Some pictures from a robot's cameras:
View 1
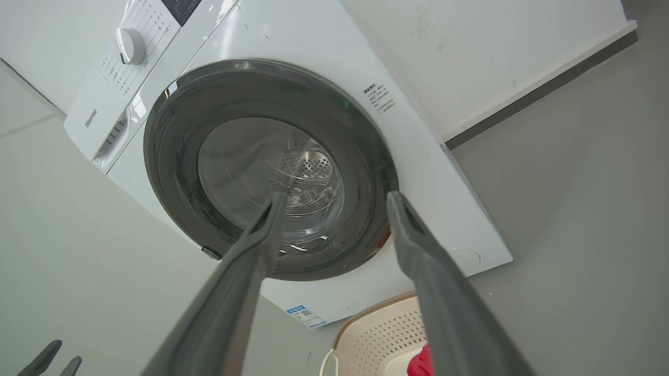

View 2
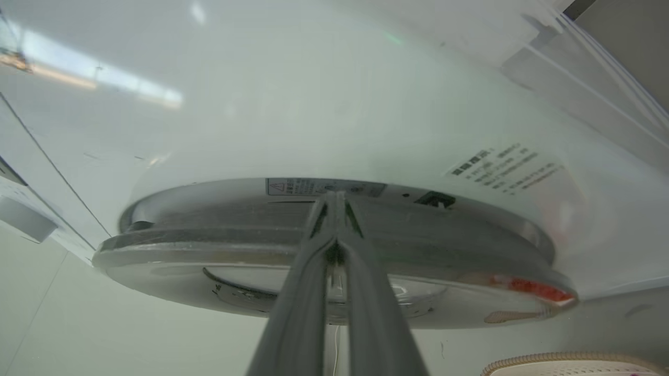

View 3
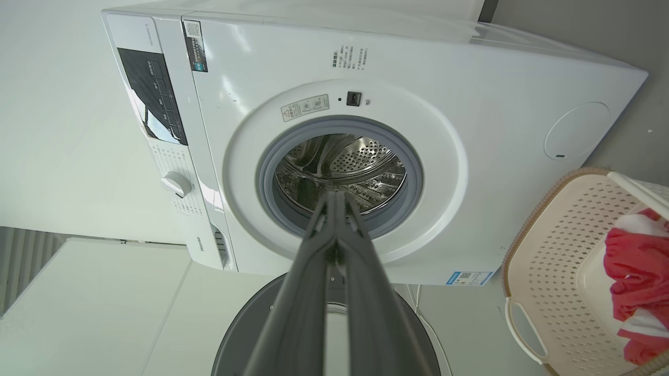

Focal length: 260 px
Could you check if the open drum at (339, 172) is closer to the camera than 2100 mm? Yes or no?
yes
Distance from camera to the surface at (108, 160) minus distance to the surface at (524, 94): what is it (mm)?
The gap is 860 mm.
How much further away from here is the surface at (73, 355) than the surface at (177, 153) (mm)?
554 mm farther.
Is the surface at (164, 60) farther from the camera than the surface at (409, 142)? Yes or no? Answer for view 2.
no
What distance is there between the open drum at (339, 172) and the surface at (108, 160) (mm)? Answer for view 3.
That's roughly 1160 mm.
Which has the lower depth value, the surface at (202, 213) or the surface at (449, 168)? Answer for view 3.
The surface at (449, 168) is closest.
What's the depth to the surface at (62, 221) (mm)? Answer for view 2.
Close to 237 mm.
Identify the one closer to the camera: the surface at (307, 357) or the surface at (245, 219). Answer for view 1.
The surface at (245, 219) is the nearer one.
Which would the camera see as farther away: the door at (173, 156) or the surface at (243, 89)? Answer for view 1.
The more distant is the door at (173, 156).
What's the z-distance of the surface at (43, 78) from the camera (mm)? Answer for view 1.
Somewhere near 1147 mm.
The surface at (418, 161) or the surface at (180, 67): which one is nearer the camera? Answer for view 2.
The surface at (180, 67) is nearer the lens.
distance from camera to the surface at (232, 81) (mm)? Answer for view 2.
That's 100 mm.
